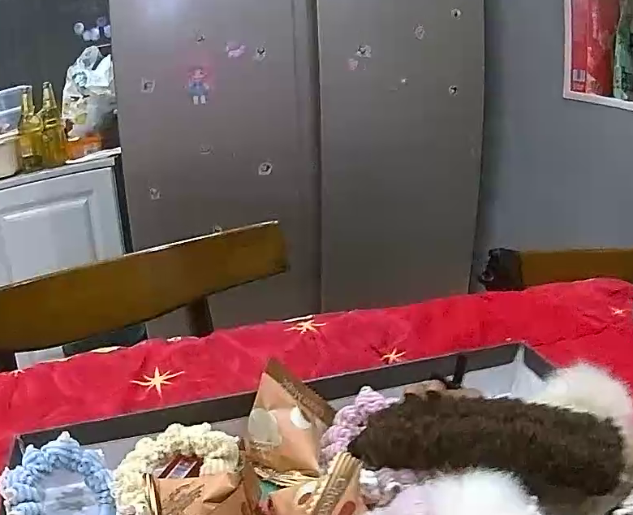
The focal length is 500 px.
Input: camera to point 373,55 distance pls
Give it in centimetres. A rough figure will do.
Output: Approximately 110cm.
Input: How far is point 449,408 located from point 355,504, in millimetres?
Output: It's about 55mm.
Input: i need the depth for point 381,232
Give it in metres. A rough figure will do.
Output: Somewhere near 1.25m.
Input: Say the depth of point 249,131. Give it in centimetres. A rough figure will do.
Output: 107cm from the camera.
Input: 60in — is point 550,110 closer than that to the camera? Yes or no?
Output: Yes
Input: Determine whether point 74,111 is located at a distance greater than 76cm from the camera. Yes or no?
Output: Yes
